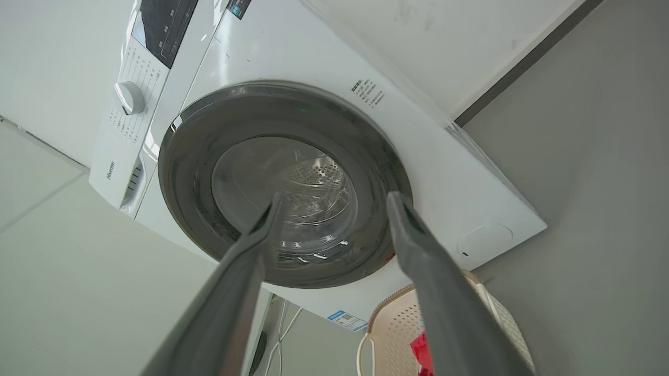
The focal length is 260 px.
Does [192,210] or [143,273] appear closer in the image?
[192,210]

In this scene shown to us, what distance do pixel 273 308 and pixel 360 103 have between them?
1484mm

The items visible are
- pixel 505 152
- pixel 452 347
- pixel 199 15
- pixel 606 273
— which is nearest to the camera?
pixel 452 347

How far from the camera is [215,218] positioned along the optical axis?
568 millimetres

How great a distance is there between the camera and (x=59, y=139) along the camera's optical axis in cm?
127.5

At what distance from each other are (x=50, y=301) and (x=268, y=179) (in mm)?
1030

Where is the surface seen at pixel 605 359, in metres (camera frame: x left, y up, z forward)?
(-0.425, -0.270, 0.367)

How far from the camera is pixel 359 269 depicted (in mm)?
588

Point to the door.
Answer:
[281, 182]

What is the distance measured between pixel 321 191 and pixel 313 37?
0.314 meters

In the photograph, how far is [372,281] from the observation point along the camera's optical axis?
66.0 cm

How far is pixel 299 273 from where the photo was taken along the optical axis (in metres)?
0.628

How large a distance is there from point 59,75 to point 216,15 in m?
1.301

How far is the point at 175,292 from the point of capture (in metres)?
1.171

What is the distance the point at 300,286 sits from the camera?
2.111ft

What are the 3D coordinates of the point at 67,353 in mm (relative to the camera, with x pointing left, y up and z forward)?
(891, -567, 806)

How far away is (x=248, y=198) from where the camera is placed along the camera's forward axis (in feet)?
1.929

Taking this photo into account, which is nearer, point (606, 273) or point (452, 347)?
point (452, 347)
